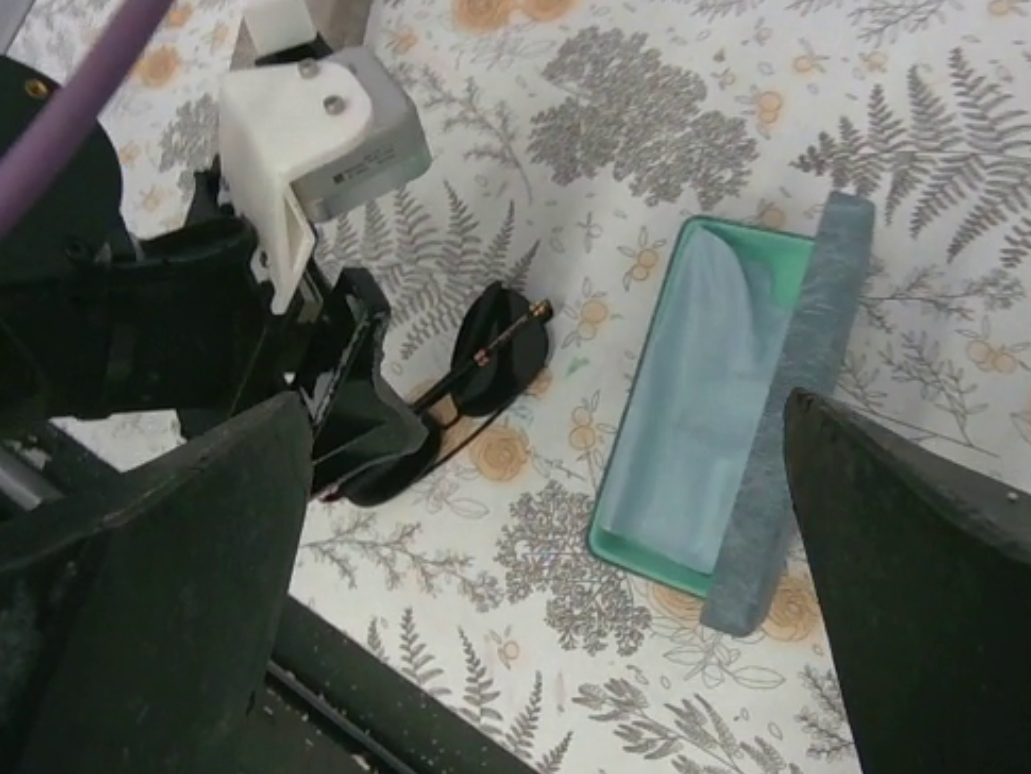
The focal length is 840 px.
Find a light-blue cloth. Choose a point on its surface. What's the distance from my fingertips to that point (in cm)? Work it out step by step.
Where the fingertips would meet: pixel (542, 417), depth ~ 14.9 cm
Light-blue cloth: pixel (711, 351), depth ~ 36.8 cm
Forward = object depth - fingertip depth = 36.8 - 14.9 = 21.9 cm
Right of the fingertips ~ 7.2 cm
Down from the fingertips ~ 0.0 cm
Total distance = sqrt(forward**2 + right**2 + down**2) = sqrt(21.9**2 + 7.2**2 + 0.0**2) = 23.1 cm
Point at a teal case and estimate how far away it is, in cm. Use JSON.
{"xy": [772, 256], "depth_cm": 36.9}
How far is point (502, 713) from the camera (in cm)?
37.5
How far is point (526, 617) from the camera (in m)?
0.382
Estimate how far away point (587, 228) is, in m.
0.419
